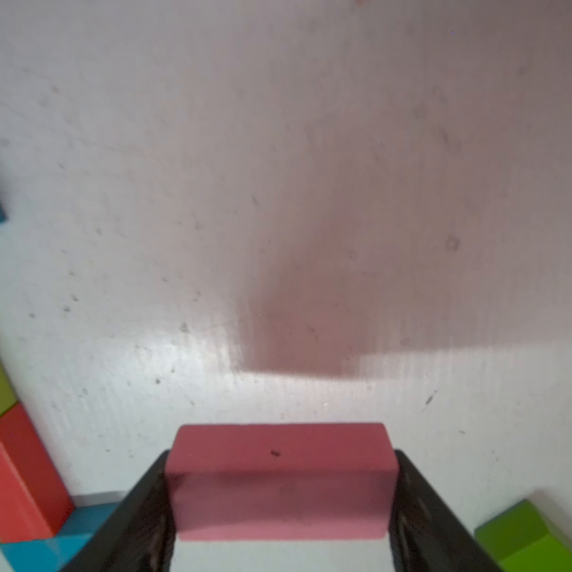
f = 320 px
| true length of the pink block located at (257, 481) (centimeters) | 5.9 |
| the pink block located at (257, 481) observed depth (centimeters) | 8.4 |
